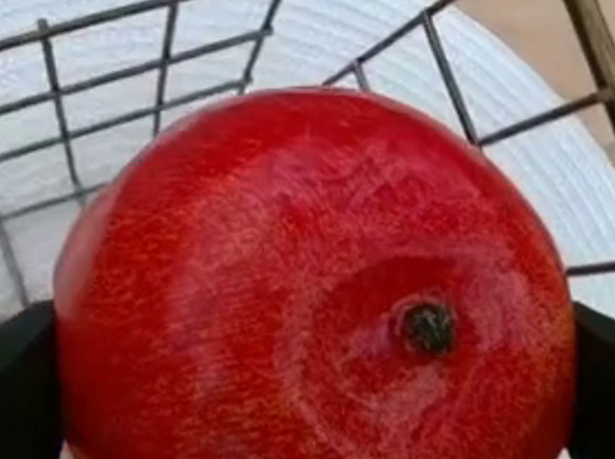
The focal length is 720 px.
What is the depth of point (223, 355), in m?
0.077
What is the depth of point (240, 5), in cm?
23.0
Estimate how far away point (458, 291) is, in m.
0.082
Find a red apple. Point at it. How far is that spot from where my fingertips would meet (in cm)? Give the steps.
Where the fingertips would meet: pixel (305, 343), depth ≈ 11.0 cm
Red apple: pixel (314, 344), depth ≈ 7.8 cm
Forward = object depth − fingertip depth = 7.8 − 11.0 = -3.2 cm
Right of the fingertips ≈ -0.2 cm
Down from the fingertips ≈ -0.5 cm
Total distance = √(forward² + right² + down²) = √((-3.2)² + (-0.2)² + (-0.5)²) = 3.2 cm
